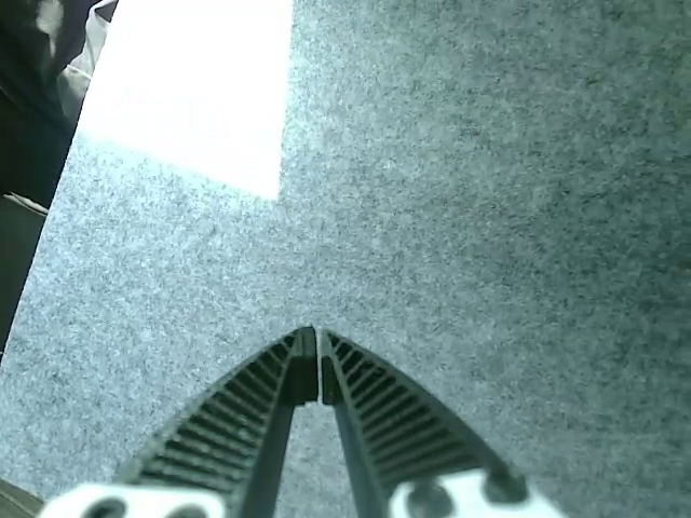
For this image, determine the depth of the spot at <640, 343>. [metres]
0.231

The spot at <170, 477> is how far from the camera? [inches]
3.2

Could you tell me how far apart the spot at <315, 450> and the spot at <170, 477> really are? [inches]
7.6

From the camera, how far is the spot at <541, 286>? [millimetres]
240

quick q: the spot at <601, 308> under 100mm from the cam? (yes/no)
no

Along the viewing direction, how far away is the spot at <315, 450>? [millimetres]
261

